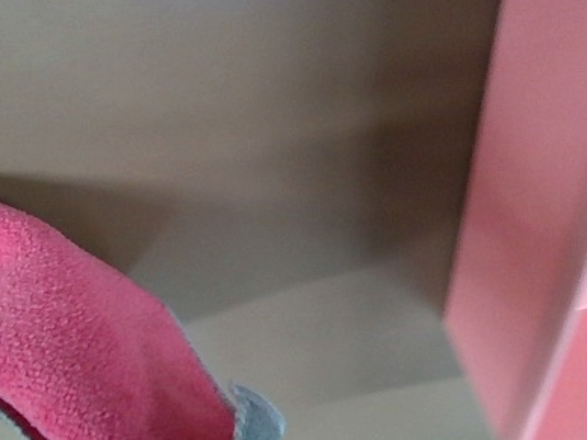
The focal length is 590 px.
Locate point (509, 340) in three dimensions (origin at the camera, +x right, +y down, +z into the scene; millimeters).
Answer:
(94, 53, 255)

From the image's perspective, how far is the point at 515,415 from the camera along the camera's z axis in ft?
0.831

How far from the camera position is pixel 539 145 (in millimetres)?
221

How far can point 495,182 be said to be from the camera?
259 mm

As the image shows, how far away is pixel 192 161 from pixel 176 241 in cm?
4.2

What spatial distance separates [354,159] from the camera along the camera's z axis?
0.271 meters

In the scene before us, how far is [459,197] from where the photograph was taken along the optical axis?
294 mm

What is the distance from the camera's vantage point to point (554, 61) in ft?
0.682

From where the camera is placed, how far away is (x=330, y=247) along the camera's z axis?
0.295 metres

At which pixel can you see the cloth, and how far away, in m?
(17,319), 0.195 m

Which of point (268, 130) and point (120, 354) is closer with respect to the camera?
point (120, 354)

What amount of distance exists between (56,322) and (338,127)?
141 millimetres

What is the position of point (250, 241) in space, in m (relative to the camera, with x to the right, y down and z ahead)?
(-0.021, 0.011, 0.282)

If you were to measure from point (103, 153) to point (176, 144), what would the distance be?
0.099 feet

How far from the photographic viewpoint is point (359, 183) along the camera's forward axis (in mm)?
278

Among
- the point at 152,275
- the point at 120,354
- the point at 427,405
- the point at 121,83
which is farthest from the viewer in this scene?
the point at 427,405

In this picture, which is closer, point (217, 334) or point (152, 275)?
point (152, 275)

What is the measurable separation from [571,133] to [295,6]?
0.110 metres
